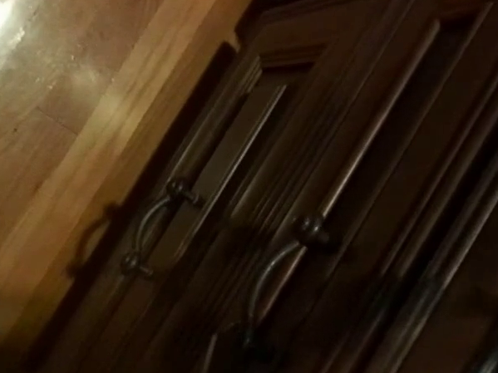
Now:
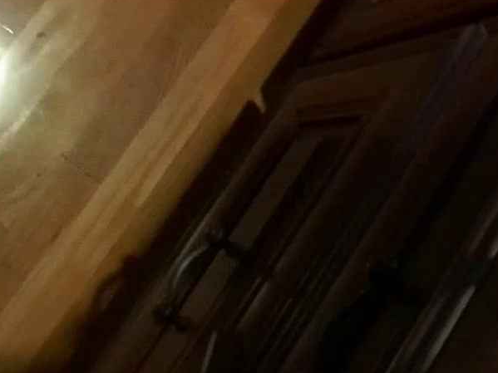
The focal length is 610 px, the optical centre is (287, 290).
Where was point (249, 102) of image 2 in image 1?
[223, 43]
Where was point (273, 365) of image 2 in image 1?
[220, 314]
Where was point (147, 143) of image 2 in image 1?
[121, 91]
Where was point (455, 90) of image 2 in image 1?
[393, 39]
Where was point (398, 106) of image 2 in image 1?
[345, 54]
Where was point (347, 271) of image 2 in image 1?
[286, 223]
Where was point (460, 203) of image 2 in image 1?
[383, 157]
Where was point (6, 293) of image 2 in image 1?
out of view
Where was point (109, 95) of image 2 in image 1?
[79, 45]
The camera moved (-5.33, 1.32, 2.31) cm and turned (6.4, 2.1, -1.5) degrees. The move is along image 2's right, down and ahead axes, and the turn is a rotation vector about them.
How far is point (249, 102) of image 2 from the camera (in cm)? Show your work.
Match in image 1: (223, 43)
Lens distortion: small
With the camera's turn undone = (223, 43) rotated by (-6.4, -2.1, 1.5) degrees = (209, 117)
Disparity in x = 209 - 249 = -40 px
Pixels from centre = 209 - 287 = -78 px
Depth = (focal length · move right - pixels from centre · move ahead) / disparity = (610 · (-5.33) - (-78) · 2.31) / (-40) = (-3251.3 - (-180.18)) / (-40) = -3071.12 / (-40) = 76.8 cm
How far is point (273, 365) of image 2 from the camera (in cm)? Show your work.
Match in image 1: (220, 314)
Lens distortion: small
With the camera's turn undone = (220, 314) rotated by (-6.4, -2.1, 1.5) degrees = (195, 381)
Disparity in x = 195 - 273 = -78 px
Pixels from centre = 195 - 287 = -92 px
Depth = (focal length · move right - pixels from centre · move ahead) / disparity = (610 · (-5.33) - (-92) · 2.31) / (-78) = (-3251.3 - (-212.52)) / (-78) = -3038.78 / (-78) = 39.0 cm
